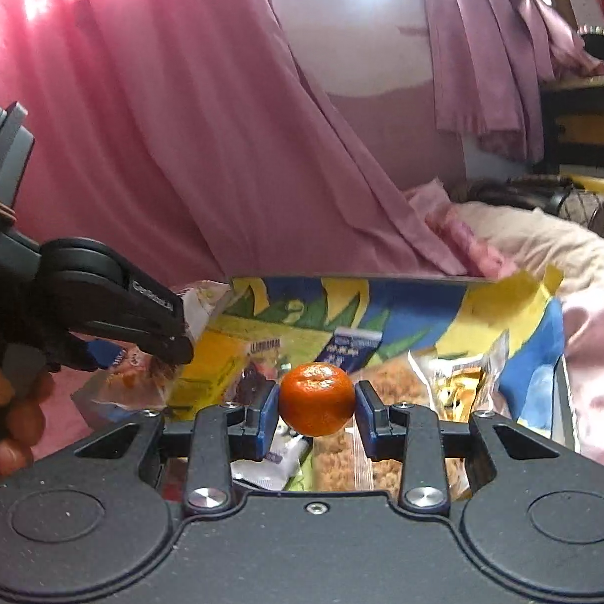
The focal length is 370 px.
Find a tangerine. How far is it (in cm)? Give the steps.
Location: (316, 392)
Edge pixels: (316, 362), (316, 436)
Span in pixels = 436 - 362 = 74 px
True span ≈ 2.6 cm
Depth = focal length * true span / span in pixels = 370 * 2.6 / 74 = 13.0 cm
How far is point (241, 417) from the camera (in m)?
0.099
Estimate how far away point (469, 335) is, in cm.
30.2
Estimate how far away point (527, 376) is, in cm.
22.1
